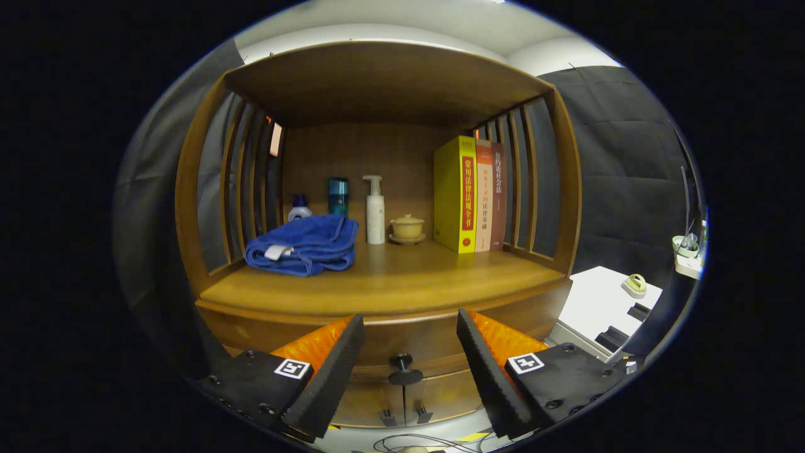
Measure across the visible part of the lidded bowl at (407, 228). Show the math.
Physical size ≈ 8.5 cm
Opposite edges: (390, 229), (422, 229)
Apparent size = 422 − 390 = 32 px
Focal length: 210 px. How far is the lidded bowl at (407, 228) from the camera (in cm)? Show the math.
Distance from the camera = focal length × physical size / apparent size = 210 × 8.5 / 32 = 55.8 cm
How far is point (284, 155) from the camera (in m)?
0.483
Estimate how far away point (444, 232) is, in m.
0.521
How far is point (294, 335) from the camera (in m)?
0.184
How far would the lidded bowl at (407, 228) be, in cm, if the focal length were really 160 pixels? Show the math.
Distance from the camera = focal length × physical size / apparent size = 160 × 8.5 / 32 = 42.5 cm
